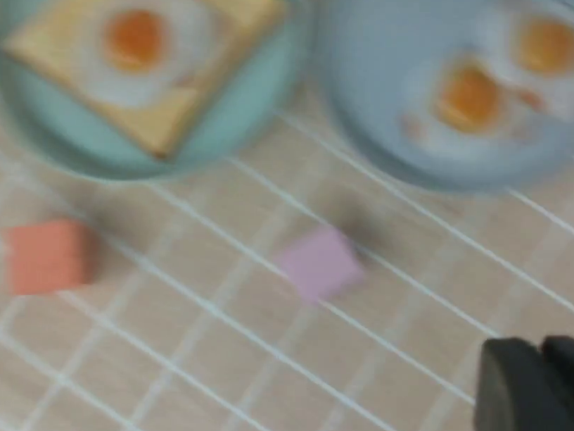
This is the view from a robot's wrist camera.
Q: Work out how far the point at (406, 79) is from the camera's viewpoint.
a) 634 mm
b) 250 mm
c) 398 mm
d) 1011 mm
A: c
Q: Work out how far the point at (139, 339) is from the camera's viewpoint.
a) 191 mm
b) 373 mm
A: b
Q: Work out how far the point at (406, 227) is from the camera's viewpoint.
a) 757 mm
b) 199 mm
c) 102 mm
d) 388 mm
A: d
Q: Work out how far the point at (119, 153) is from the camera's viewpoint.
a) 567 mm
b) 389 mm
A: b
